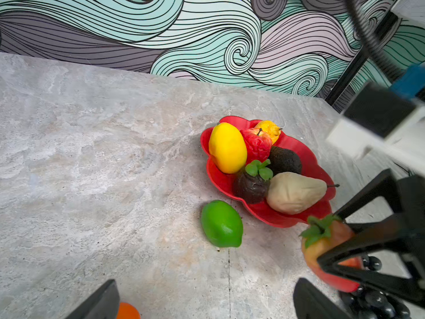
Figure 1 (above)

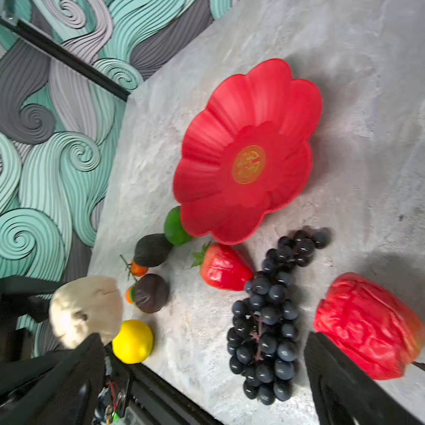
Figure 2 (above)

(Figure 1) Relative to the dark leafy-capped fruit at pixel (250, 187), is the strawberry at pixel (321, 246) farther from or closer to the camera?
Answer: Closer
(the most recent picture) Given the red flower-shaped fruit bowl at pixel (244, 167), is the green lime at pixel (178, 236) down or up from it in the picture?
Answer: Down
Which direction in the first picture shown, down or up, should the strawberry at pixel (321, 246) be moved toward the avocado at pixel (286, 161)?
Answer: Up
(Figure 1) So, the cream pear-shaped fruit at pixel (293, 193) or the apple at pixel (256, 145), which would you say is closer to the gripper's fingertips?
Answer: The cream pear-shaped fruit
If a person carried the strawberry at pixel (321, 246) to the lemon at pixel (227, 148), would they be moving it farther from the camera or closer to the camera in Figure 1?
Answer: Farther
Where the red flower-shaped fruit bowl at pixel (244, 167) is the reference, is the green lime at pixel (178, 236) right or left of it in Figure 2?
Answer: Left
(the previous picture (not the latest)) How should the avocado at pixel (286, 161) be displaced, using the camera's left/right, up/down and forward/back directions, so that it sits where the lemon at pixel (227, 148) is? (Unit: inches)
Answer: Left: 4.5in, then up: 0.6in, then back: 1.9in
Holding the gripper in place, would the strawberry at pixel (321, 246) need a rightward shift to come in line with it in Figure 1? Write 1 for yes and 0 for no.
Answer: 0
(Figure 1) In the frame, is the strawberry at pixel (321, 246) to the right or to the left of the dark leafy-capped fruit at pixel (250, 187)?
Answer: Right
